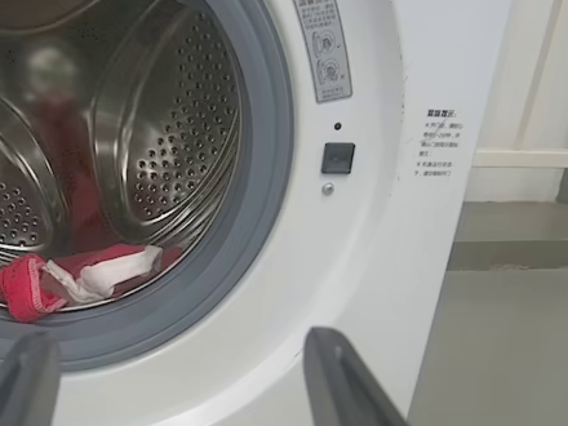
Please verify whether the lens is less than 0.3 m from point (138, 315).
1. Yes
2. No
2
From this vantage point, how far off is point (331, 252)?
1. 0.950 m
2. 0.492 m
2
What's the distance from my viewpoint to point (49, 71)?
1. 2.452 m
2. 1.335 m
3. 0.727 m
3
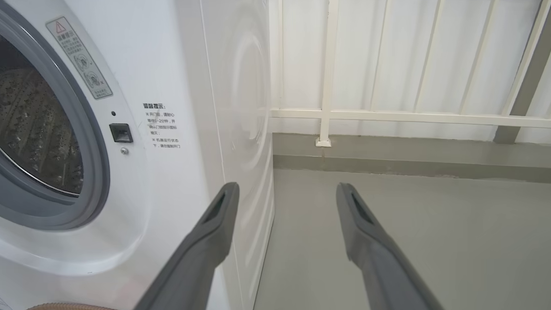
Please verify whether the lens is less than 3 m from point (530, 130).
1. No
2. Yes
2
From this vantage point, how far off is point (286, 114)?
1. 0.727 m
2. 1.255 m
2
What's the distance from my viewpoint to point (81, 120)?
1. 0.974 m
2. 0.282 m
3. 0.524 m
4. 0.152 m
2
